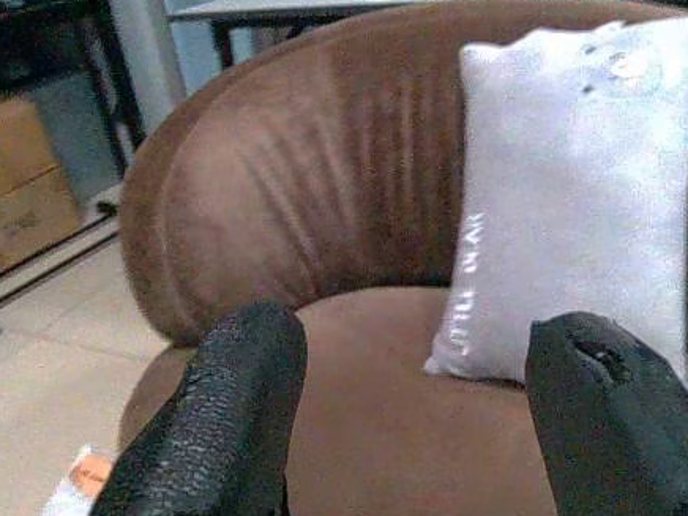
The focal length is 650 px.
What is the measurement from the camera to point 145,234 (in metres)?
0.81

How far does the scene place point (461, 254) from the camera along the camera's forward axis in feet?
2.33

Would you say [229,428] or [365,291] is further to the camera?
[365,291]

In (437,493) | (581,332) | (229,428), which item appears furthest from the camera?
(437,493)

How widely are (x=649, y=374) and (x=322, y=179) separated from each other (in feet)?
2.73

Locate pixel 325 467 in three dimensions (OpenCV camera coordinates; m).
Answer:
(-0.016, 0.205, 0.618)

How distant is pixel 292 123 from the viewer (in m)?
0.88

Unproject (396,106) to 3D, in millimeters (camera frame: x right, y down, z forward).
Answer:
(74, -206, 885)

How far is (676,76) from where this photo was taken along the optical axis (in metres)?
0.64

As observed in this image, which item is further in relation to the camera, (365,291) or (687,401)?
(365,291)

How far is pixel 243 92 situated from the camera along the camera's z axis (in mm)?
880

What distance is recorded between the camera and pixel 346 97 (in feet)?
2.94

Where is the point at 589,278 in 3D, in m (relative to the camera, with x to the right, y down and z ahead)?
(0.245, 0.020, 0.628)

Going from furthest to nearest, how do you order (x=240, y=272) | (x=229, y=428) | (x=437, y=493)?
(x=240, y=272), (x=437, y=493), (x=229, y=428)

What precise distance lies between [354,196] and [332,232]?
0.195 ft

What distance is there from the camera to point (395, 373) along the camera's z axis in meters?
0.73

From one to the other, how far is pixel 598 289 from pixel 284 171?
44.1 cm

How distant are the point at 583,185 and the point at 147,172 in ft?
1.71

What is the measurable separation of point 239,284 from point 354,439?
296 millimetres

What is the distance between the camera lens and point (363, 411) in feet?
2.23

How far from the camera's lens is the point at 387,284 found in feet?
3.13

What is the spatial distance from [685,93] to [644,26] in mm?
96

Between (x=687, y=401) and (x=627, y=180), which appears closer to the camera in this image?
(x=687, y=401)
